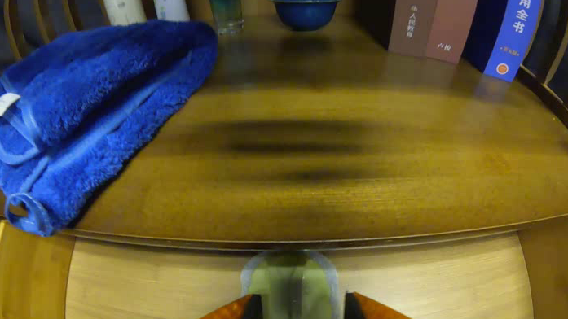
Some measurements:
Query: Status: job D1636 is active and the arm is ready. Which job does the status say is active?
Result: The active job is D1636.
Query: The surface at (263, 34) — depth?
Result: 25.4 cm
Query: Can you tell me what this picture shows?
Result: It shows a shiny brown wooden table with a fluffy towel on the left and a bowl, books and a few other items along the far edge, with the gripper's orange and black fingertips at the bottom.
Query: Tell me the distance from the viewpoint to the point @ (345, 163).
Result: 12.4 cm
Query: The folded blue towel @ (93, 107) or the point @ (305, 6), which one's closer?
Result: the folded blue towel
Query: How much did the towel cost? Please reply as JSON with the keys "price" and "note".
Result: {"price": null, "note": "The photo doesn't show what the towel cost, so I can't tell."}
